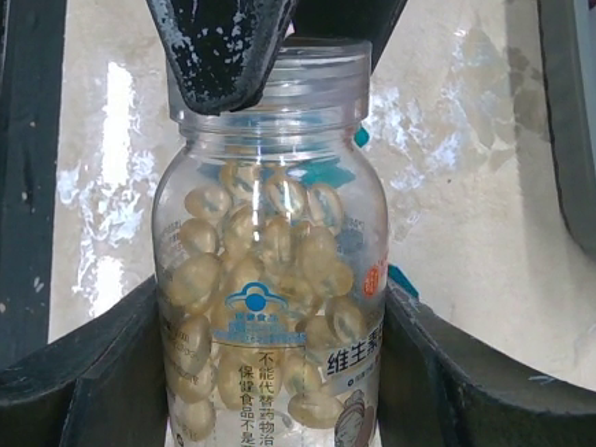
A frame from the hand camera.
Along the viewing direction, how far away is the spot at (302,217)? 3.8 in
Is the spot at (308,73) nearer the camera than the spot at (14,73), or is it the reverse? The spot at (308,73)
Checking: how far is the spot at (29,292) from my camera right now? 11.9 in
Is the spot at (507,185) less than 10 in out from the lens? Nope
